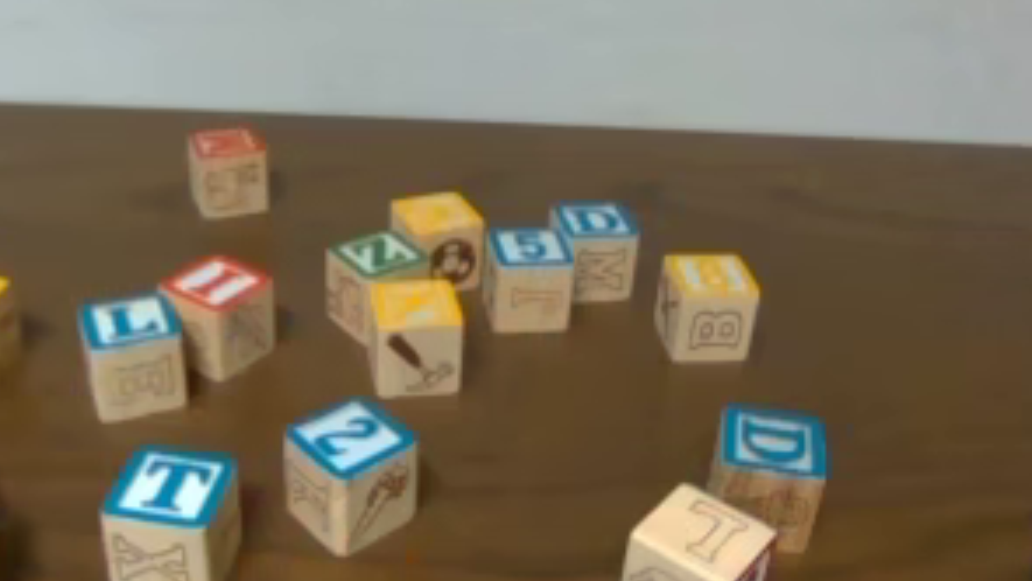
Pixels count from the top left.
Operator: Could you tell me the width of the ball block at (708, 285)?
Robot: About 38 mm.
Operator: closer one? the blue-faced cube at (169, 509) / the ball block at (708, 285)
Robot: The blue-faced cube.
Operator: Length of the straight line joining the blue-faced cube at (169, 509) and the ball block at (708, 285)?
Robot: About 217 mm.
